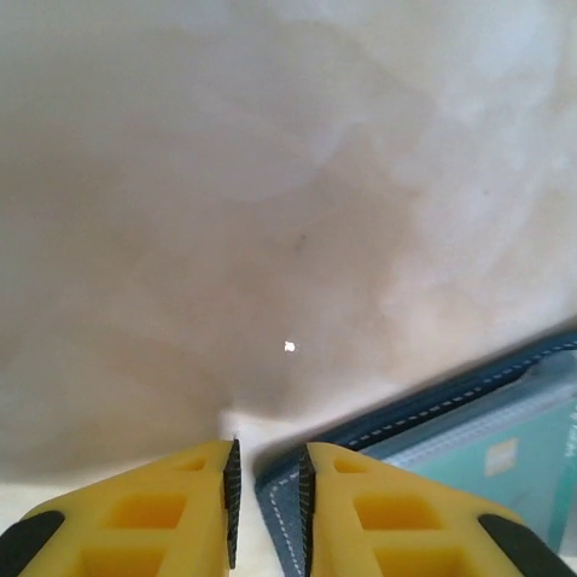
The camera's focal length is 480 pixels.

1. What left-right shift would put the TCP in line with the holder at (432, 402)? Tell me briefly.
Looks like 3.8 cm right.
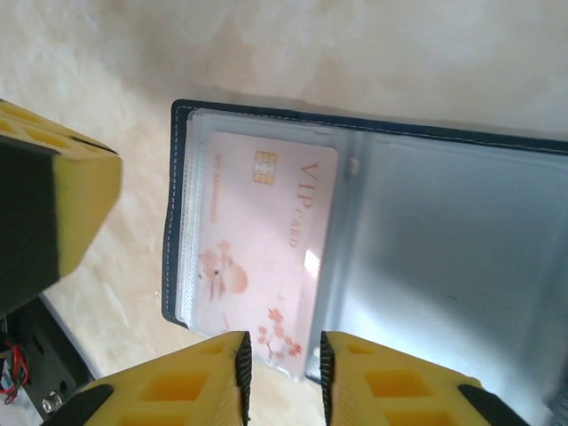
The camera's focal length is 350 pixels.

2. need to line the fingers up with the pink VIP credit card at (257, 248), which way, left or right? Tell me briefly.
Looks like left.
